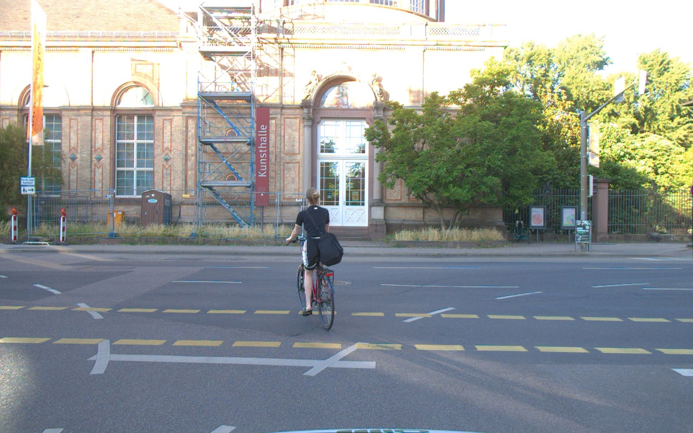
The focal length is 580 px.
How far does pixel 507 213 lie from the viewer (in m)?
32.9

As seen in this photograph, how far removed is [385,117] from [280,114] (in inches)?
210

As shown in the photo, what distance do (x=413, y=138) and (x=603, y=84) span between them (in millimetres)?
39485

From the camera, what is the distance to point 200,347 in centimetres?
649

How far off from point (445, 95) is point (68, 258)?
19035 millimetres

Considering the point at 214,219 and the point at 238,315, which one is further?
the point at 214,219

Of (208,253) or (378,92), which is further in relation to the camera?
(378,92)

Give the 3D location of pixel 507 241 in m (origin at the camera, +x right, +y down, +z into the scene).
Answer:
(7.72, 1.35, 29.00)

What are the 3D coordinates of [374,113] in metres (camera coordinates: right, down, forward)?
(1.10, -4.78, 29.31)

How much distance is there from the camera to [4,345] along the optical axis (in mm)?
6574

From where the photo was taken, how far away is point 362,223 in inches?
1182

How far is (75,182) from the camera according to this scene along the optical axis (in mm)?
30561

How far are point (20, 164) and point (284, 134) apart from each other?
478 inches

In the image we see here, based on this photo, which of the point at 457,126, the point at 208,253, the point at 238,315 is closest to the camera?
the point at 238,315

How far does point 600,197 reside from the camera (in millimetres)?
30232

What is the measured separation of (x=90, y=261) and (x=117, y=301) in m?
9.65

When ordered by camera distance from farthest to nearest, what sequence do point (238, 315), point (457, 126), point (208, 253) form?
point (457, 126), point (208, 253), point (238, 315)

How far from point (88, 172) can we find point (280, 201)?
10.3m

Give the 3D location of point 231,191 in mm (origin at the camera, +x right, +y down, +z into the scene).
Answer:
(-5265, -892, 25463)

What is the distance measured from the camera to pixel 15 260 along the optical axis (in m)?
18.5

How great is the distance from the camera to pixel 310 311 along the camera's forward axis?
28.5 feet

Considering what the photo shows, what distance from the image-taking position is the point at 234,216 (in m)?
28.5

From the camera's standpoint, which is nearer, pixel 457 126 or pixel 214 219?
pixel 457 126
